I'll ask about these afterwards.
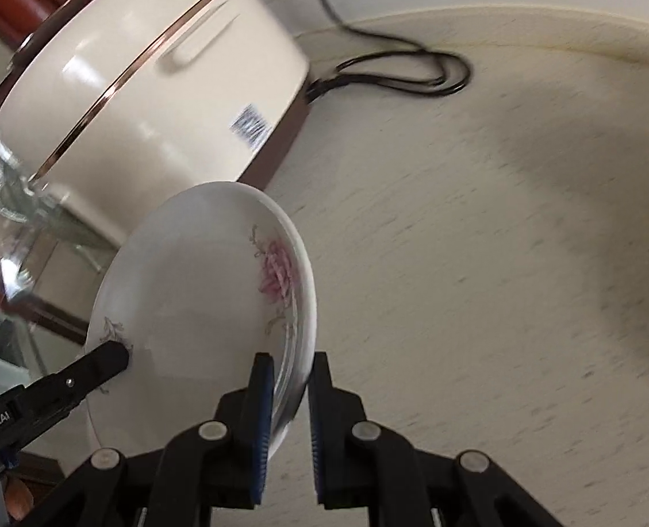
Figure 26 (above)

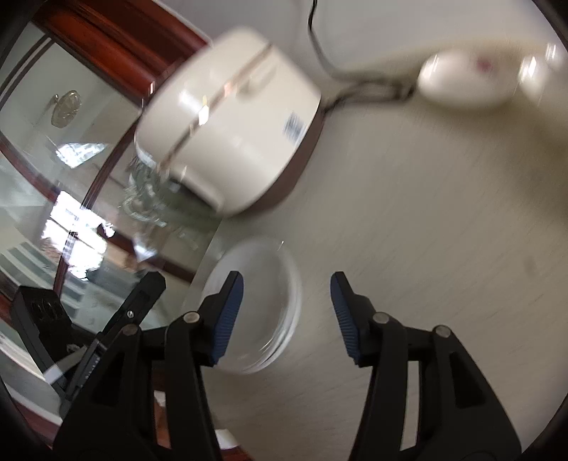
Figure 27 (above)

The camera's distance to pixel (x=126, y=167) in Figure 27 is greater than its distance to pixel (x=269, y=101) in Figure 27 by 22.1 cm.
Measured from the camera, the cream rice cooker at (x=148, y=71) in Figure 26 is 17.6 cm away.
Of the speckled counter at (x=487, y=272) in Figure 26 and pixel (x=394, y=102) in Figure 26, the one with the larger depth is pixel (x=394, y=102) in Figure 26.
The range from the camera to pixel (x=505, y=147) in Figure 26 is 21.1 cm.
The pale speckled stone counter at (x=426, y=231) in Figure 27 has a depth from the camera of 15.4 cm.
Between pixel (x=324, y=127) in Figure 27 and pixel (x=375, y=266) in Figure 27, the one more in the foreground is pixel (x=375, y=266) in Figure 27.
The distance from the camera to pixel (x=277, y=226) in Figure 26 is 12.7 cm.
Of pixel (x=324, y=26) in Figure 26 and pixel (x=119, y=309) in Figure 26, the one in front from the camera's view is pixel (x=119, y=309) in Figure 26.
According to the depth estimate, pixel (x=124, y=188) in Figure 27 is 47.1 cm from the camera.
